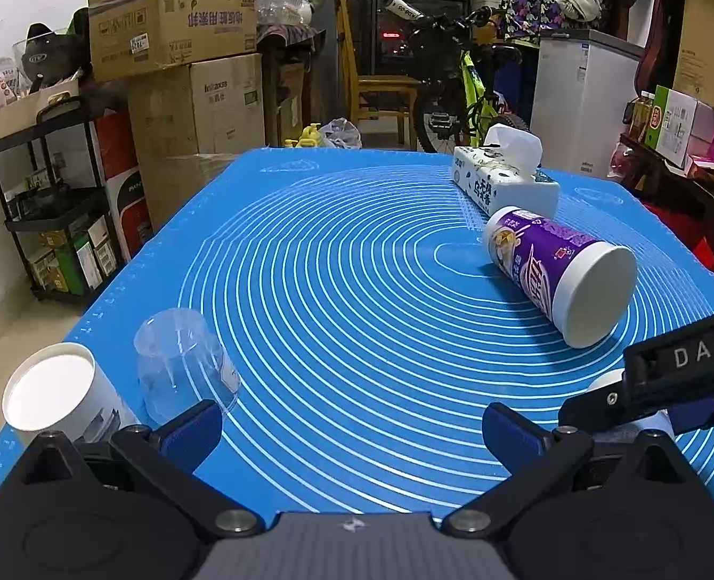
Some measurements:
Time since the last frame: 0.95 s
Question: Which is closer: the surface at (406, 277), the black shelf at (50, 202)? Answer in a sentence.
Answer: Of the surface at (406, 277) and the black shelf at (50, 202), the camera is closer to the surface at (406, 277).

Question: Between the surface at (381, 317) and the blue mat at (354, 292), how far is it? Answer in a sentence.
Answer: The vector from the blue mat at (354, 292) to the surface at (381, 317) has a length of 3.6 cm.

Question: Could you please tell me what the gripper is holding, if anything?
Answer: Nothing

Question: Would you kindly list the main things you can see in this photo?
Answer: There are several cups, a tissue pack, a blue table covering with white curved lines, cardboard boxes, a bicycle, a wooden chair, shelves and a gripper.

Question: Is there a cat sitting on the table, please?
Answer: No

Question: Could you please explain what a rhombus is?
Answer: A rhombus is a flat four-sided shape whose sides are all equal in length.

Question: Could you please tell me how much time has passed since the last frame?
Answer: 0.95 s

